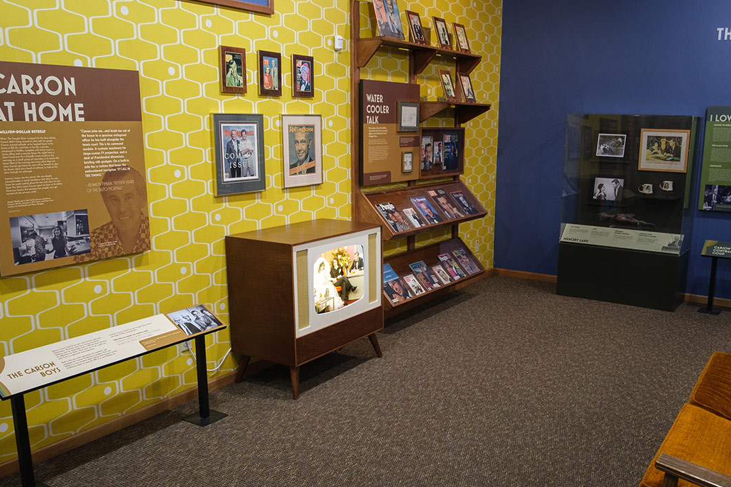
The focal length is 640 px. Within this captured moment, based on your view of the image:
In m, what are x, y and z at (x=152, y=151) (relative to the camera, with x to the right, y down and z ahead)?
(-1.18, -0.52, 3.72)

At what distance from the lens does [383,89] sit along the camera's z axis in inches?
205

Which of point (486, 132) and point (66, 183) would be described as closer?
point (66, 183)

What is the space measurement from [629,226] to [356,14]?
3.28 meters

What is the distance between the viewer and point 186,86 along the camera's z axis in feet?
12.7

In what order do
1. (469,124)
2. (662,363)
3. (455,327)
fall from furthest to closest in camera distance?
(469,124) → (455,327) → (662,363)

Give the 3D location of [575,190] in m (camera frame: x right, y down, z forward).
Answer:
(2.12, -0.53, 6.29)

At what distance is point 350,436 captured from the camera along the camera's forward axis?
3577 millimetres

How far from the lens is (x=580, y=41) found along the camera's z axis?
21.1 feet

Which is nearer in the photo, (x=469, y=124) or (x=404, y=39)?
(x=404, y=39)

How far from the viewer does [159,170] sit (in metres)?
3.77

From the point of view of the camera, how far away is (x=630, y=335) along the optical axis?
5090 millimetres

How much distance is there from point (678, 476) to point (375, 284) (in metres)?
2.80

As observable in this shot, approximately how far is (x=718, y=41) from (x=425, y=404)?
4480 millimetres

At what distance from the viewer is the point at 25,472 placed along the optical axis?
3049 millimetres

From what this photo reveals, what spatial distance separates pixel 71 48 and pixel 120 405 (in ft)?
6.31

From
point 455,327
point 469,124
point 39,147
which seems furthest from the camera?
point 469,124

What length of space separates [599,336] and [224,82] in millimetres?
3449

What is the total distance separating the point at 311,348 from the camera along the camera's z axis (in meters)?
4.13

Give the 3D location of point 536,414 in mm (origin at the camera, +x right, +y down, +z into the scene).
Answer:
(1032, 1030, 3769)

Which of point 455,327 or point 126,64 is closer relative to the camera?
point 126,64

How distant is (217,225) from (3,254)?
1275mm

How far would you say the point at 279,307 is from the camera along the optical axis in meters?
4.01
